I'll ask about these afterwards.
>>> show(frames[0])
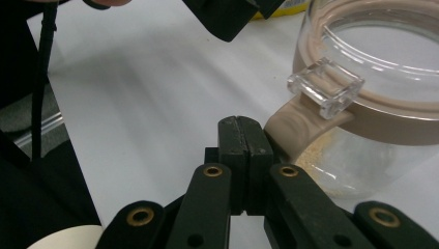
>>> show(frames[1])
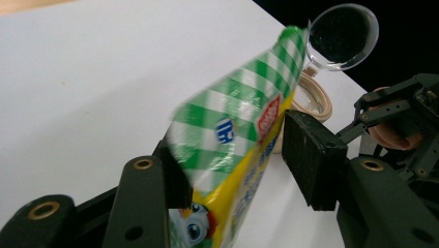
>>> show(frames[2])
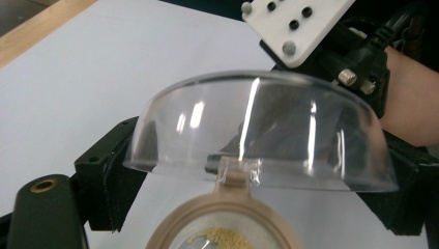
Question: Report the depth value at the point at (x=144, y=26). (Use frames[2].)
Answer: About 35.3 cm.

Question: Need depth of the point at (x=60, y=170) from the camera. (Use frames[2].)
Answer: That's 21.5 cm.

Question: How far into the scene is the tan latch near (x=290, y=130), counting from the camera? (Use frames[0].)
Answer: It's about 8.5 cm away.

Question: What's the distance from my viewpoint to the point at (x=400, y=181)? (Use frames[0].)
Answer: Roughly 14.8 cm from the viewpoint.

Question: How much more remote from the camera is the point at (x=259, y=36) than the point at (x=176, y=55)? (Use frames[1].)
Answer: Depth difference is 13.9 cm.

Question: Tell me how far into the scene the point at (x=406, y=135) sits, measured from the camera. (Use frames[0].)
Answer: Looks like 7.9 cm.

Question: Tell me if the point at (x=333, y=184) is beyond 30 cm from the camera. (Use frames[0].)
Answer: no

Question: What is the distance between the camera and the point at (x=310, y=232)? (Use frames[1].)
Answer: Maybe 28.1 cm.

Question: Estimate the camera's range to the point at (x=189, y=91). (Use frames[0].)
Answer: I'd estimate 22.2 cm.

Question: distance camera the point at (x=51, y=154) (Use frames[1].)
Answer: About 20.8 cm.

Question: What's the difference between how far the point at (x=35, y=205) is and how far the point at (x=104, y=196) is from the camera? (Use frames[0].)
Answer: By about 2.8 cm.

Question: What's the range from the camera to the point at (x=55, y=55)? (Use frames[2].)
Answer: It's about 30.4 cm away.

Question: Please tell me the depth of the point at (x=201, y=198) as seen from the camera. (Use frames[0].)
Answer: Roughly 5.8 cm.

